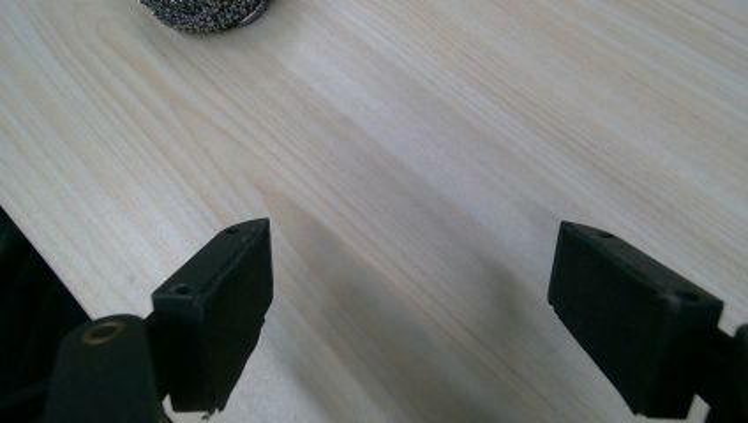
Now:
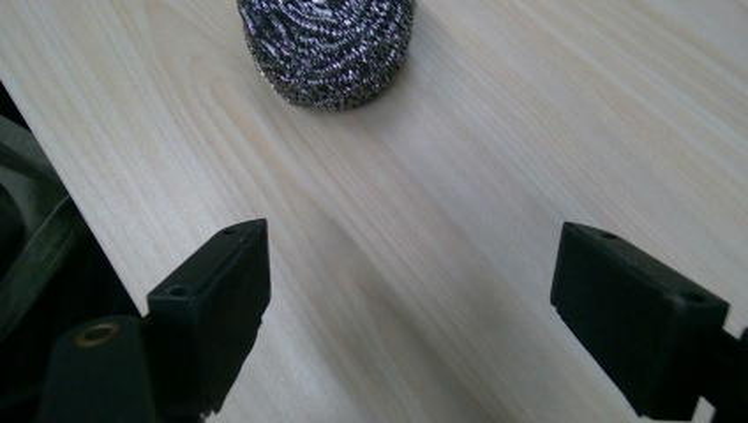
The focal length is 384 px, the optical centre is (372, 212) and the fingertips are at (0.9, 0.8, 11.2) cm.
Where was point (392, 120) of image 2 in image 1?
[279, 36]
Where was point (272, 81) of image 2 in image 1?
[151, 8]
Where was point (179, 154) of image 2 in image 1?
[69, 95]
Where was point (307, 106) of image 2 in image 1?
[190, 29]
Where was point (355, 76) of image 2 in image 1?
out of view
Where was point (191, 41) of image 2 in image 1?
out of view
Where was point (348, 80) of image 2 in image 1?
out of view
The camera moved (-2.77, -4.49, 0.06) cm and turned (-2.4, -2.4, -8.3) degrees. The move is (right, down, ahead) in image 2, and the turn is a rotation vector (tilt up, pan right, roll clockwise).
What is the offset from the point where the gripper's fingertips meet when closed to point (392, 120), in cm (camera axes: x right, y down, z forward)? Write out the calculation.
Same point in image 1: (279, 36)
Lens distortion: small
With the camera's turn undone = (279, 36) rotated by (2.4, 2.4, 8.3) degrees = (322, 7)
Disparity in y = 7 - 120 = -113 px
Pixels from centre = 7 - 212 = -205 px
Depth = (focal length * move down - pixels from centre * move ahead) / disparity = (384 * (-4.49) - (-205) * 0.06) / (-113) = (-1724.16 - (-12.3)) / (-113) = -1711.86 / (-113) = 15.1 cm
Right of the camera = (x - centre x) * depth / focal length = (392 - 372) * 15.1 / 384 = 0.8 cm
Down from the camera = (y - centre y) * depth / focal length = (120 - 212) * 15.1 / 384 = -3.6 cm
Offset = (right, down, depth) - fingertips = (0.8, -3.6, 15.1) - (0.9, 0.8, 11.2) = (-0.1, -4.4, 3.9) cm
Between the fingers? no
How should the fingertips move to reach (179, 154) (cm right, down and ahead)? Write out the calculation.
Same point in image 1: (69, 95)
Lens distortion: small
With the camera's turn undone = (69, 95) rotated by (2.4, 2.4, 8.3) degrees = (110, 40)
Disparity in y = 40 - 154 = -114 px
Pixels from centre = 40 - 212 = -172 px
Depth = (focal length * move down - pixels from centre * move ahead) / disparity = (384 * (-4.49) - (-172) * 0.06) / (-114) = (-1724.16 - (-10.32)) / (-114) = -1713.84 / (-114) = 15.0 cm
Right of the camera = (x - centre x) * depth / focal length = (179 - 372) * 15.0 / 384 = -7.5 cm
Down from the camera = (y - centre y) * depth / focal length = (154 - 212) * 15.0 / 384 = -2.3 cm
Offset = (right, down, depth) - fingertips = (-7.5, -2.3, 15.0) - (0.9, 0.8, 11.2) = (-8.4, -3.1, 3.8) cm
Between the fingers? no
